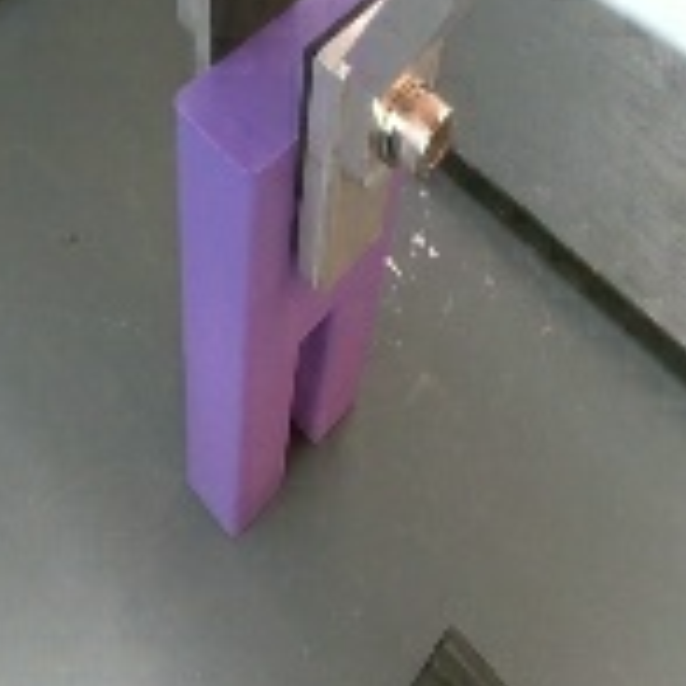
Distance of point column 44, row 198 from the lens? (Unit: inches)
9.4
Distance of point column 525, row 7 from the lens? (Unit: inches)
10.1
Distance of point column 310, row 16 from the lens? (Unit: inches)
5.9
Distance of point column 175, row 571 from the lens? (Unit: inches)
7.4
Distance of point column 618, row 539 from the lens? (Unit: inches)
8.5
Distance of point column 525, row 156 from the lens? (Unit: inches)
10.1
